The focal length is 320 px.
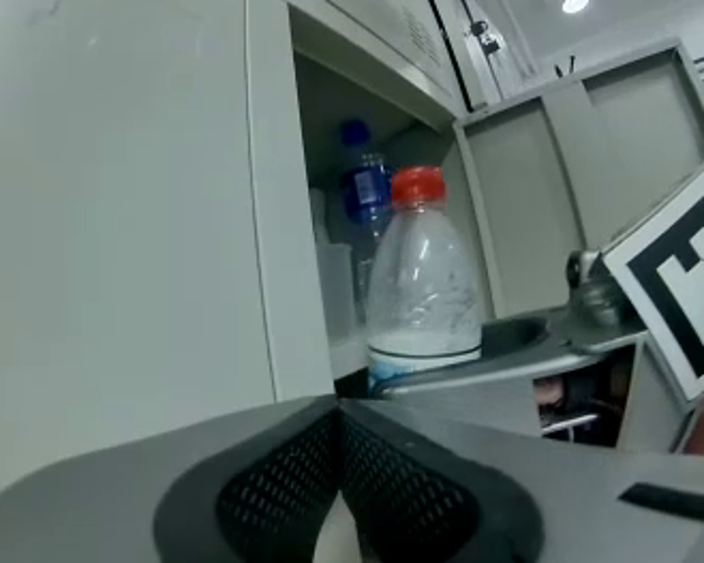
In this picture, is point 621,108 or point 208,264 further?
point 621,108

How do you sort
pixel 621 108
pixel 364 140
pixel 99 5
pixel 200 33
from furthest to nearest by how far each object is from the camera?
pixel 364 140
pixel 621 108
pixel 200 33
pixel 99 5

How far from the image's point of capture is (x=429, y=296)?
164 millimetres

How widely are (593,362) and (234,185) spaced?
0.499 ft

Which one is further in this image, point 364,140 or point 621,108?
point 364,140

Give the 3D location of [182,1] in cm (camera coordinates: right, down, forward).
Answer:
(-7.4, -12.0, 9.9)

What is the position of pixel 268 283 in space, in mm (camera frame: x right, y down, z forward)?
(-32, 1, 123)

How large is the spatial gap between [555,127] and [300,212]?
0.284 m

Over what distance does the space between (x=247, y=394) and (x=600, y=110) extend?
37.3 cm

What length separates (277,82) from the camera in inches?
5.38

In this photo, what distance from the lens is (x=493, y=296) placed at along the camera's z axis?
33.1 centimetres

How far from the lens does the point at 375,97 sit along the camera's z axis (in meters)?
0.315

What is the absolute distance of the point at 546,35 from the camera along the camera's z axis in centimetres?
385.3

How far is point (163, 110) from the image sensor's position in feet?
0.308

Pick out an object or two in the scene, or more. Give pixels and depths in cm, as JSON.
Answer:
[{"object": "bottle", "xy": [420, 285], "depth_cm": 16.6}]

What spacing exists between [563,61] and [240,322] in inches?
257.77

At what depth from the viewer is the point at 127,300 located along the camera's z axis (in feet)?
0.271

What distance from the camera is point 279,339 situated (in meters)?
0.123
